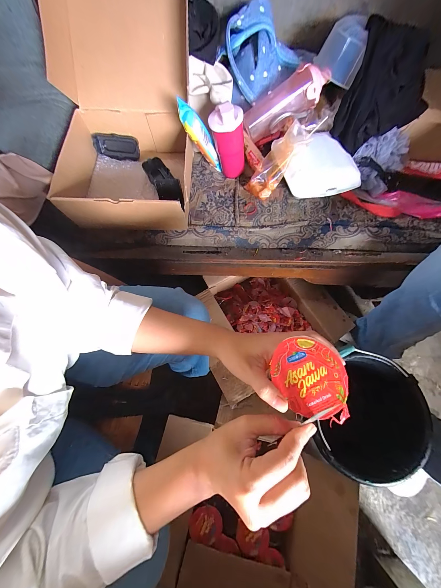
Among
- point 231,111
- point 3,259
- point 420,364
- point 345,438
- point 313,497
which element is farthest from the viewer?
point 420,364

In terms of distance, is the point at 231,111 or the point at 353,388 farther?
the point at 353,388

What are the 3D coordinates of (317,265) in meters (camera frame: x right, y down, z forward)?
(0.251, -0.075, 0.548)

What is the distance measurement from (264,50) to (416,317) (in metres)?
0.723

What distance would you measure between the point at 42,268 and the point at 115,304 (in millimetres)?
106

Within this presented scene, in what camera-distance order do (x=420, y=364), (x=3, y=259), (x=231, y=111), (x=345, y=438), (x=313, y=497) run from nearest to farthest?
1. (x=3, y=259)
2. (x=231, y=111)
3. (x=313, y=497)
4. (x=345, y=438)
5. (x=420, y=364)

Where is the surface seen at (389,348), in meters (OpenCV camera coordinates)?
(0.491, 0.160, 0.613)

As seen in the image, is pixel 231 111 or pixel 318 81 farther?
pixel 318 81

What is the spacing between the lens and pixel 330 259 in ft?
1.744

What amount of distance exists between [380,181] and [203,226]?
44.5 centimetres

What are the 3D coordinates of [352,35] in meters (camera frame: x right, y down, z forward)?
(0.282, -0.551, 0.449)

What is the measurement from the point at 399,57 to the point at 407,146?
0.560 feet

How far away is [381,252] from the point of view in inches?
21.05

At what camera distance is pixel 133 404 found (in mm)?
410

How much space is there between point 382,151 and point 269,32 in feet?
1.265

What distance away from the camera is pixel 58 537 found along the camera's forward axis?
0.194 m

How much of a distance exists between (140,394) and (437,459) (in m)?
0.700

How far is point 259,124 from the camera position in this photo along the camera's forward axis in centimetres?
55.6

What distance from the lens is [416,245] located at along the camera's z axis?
51.8 cm

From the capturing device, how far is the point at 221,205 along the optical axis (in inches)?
20.85

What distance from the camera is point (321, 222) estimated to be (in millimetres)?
502

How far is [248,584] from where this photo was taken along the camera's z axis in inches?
17.09
